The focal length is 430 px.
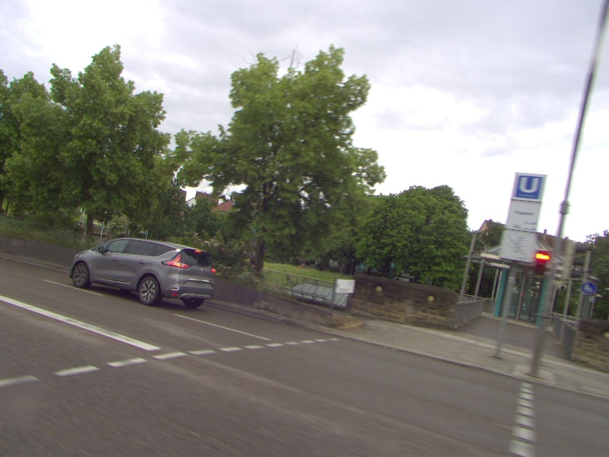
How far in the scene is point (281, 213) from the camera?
13.6 meters

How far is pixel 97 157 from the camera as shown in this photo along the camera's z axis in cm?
1808

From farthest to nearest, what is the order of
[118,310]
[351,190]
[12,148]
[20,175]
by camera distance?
[12,148], [20,175], [351,190], [118,310]

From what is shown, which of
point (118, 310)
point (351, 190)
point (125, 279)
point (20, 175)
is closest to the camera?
point (118, 310)

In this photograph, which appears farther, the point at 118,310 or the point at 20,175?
the point at 20,175

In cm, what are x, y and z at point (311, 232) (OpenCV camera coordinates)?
(21, 12, 1515)

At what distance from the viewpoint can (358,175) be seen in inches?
637

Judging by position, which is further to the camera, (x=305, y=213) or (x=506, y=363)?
(x=305, y=213)

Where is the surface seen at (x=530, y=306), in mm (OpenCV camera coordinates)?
(14803, 4983, 29223)

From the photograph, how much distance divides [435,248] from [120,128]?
200 feet

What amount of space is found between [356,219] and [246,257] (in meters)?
4.94

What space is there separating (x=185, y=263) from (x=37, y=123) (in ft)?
38.4

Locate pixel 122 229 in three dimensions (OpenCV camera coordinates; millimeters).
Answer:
(-7602, 38, 17615)

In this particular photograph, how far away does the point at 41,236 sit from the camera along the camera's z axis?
2022cm

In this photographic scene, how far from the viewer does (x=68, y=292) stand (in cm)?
1092

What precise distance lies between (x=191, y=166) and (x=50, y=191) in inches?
450

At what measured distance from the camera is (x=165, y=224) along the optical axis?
2377 inches

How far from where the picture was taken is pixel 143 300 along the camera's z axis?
1199 cm

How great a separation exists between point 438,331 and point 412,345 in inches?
173

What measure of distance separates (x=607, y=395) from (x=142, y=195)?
20035mm

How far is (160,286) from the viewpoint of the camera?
1053 centimetres

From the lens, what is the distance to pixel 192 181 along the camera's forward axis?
1494 centimetres

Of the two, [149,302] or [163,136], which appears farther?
[163,136]
